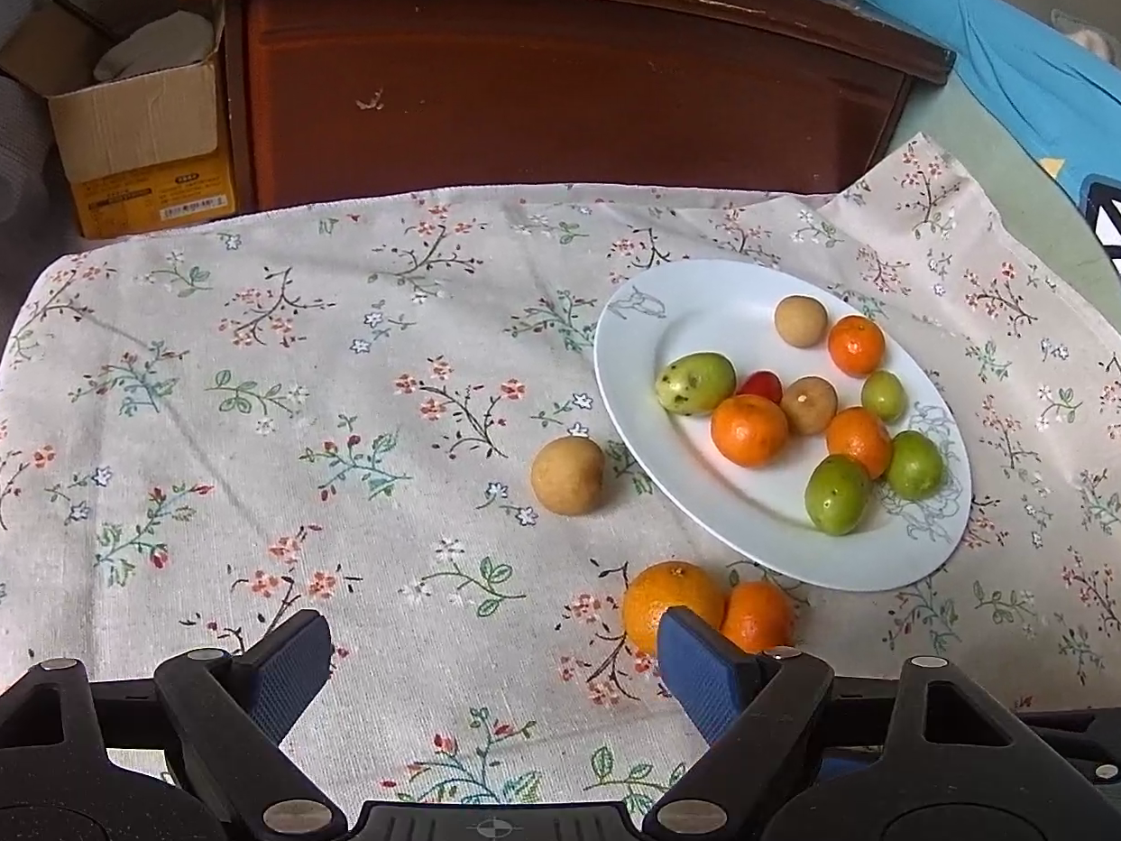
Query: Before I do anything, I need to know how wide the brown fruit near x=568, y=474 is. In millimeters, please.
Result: 27mm
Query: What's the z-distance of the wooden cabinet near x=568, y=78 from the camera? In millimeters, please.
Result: I'd estimate 329mm.
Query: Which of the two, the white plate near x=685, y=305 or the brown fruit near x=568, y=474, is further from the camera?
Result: The white plate is more distant.
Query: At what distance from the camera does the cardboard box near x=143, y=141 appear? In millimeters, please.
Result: Its depth is about 389mm.
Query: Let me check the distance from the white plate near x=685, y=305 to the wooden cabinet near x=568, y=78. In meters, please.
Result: ~0.144m
